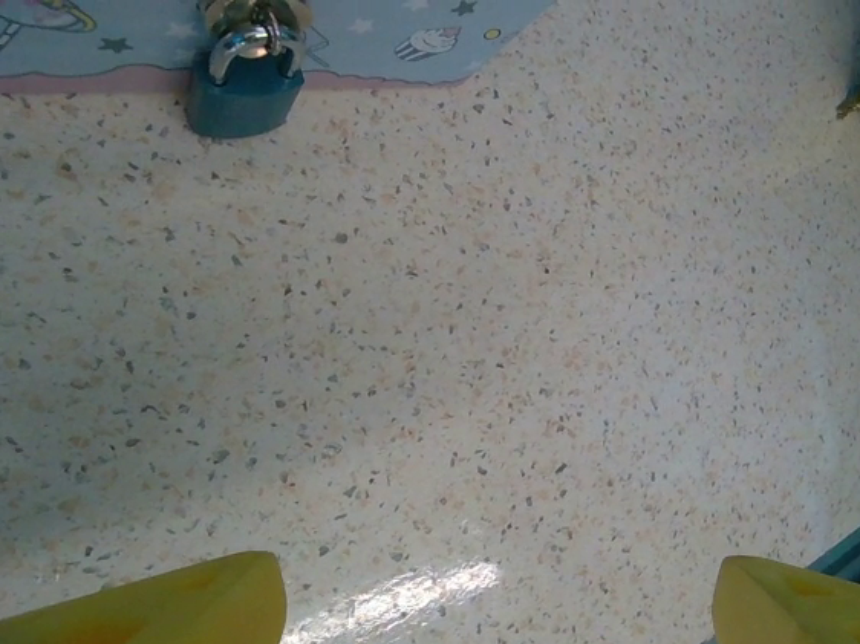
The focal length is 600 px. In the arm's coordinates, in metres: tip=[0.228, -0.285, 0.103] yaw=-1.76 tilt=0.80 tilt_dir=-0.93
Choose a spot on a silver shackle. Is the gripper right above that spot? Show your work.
Silver shackle: pixel (221, 60)
Spot straight below the gripper: (313, 508)
Error right in the picture ≈ -0.035 m
Error up in the picture ≈ 0.103 m
Picture right, in the arm's axes = (cos(yaw), sin(yaw)) = (cos(-1.76), sin(-1.76)) = (-0.188, -0.982)
Picture up, in the arm's axes = (-sin(yaw), cos(yaw)) = (0.982, -0.188)
Move = error right × picture right + error up × picture up = -0.035 × (-0.188, -0.982) + 0.103 × (0.982, -0.188) = (0.108, 0.015) m
New position = tip + move = (0.228, -0.285) + (0.108, 0.015) = (0.336, -0.270) m
Distance to move = √(0.108² + 0.015²) = 0.109 m
Lined up (within 0.02 m)? 0.109 ≥ 0.02, so no
